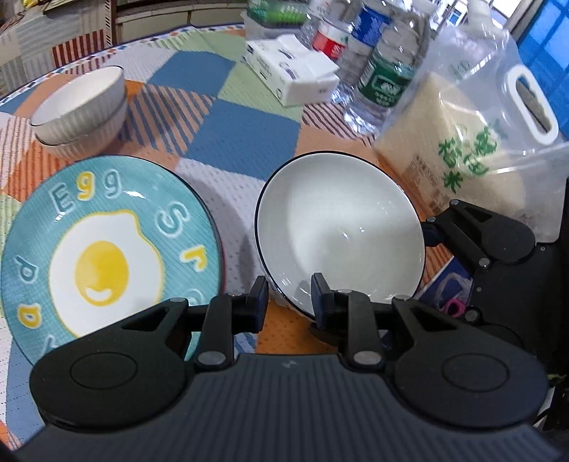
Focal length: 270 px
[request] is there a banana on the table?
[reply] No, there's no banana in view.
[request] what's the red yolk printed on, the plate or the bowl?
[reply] The yolk is yellow, not red, and it's printed on the plate.
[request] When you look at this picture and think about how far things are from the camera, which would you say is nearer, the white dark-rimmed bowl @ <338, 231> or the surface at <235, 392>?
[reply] The surface at <235, 392>
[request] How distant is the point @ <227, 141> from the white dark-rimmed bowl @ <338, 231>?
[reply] 183mm
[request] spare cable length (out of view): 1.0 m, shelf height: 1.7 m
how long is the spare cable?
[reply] The spare cable is 1.0 m long.
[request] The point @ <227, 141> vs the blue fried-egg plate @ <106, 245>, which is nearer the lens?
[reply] The blue fried-egg plate
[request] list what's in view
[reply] egg-print plate, white bowls, small white box, bottles, plastic bag or jug with white contents, patterned tablecloth, black gripper
